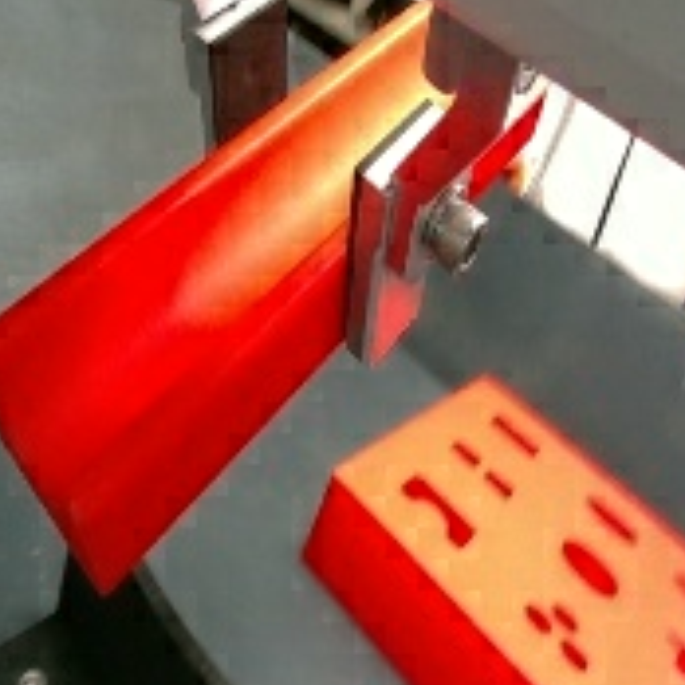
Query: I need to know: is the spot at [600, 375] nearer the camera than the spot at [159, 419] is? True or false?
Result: False
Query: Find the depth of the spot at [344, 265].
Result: ~4.8 in
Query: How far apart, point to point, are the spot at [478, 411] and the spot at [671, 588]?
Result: ~5.7 in
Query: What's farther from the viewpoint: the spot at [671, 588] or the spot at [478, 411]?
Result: The spot at [478, 411]
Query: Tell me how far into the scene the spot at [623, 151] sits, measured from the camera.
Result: ~24.2 in
